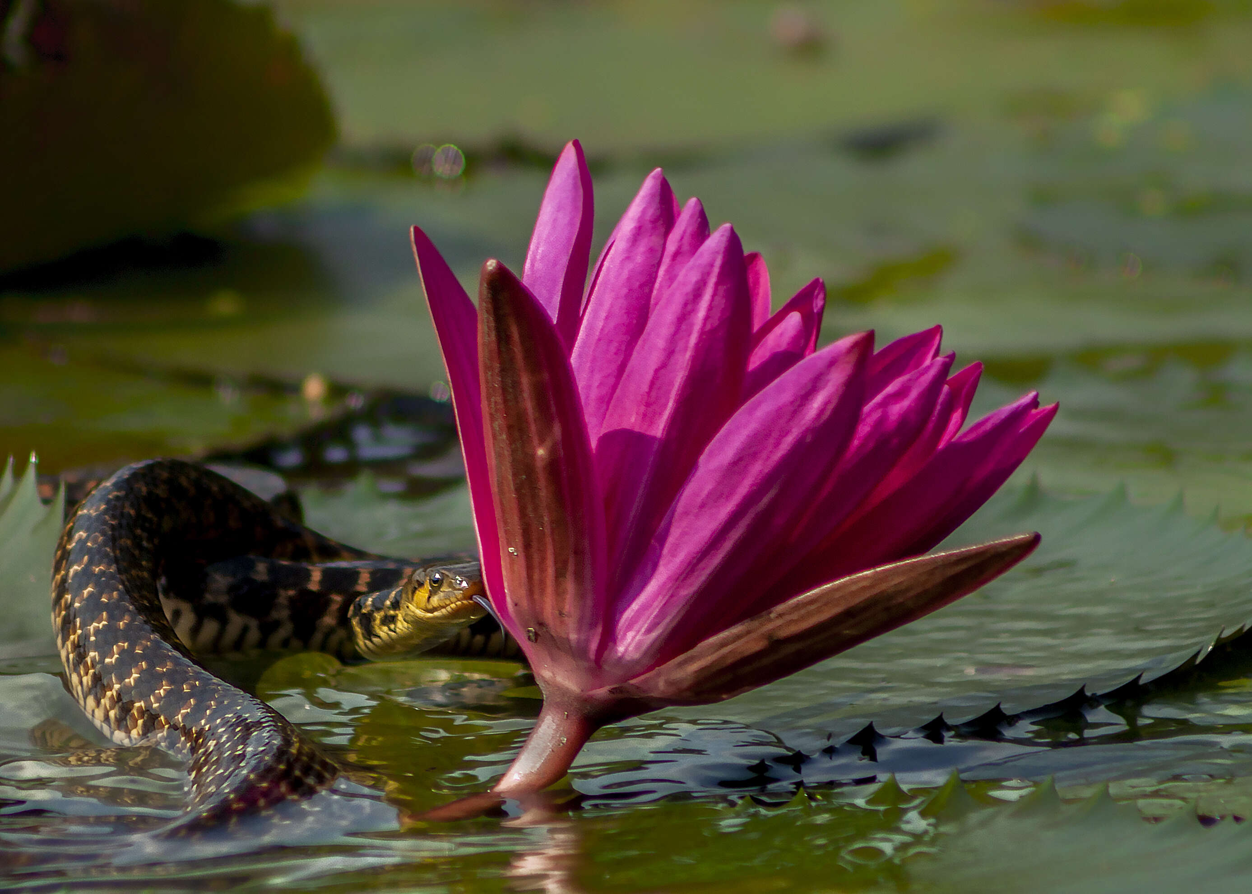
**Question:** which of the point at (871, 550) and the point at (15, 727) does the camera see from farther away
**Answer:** point at (15, 727)

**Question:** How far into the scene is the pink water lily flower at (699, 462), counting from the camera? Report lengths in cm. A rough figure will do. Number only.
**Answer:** 37

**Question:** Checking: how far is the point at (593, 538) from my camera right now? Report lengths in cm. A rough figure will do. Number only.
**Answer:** 37

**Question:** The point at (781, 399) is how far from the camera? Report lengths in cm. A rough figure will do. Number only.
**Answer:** 37

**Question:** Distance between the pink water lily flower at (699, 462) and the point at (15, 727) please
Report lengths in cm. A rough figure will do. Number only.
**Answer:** 19

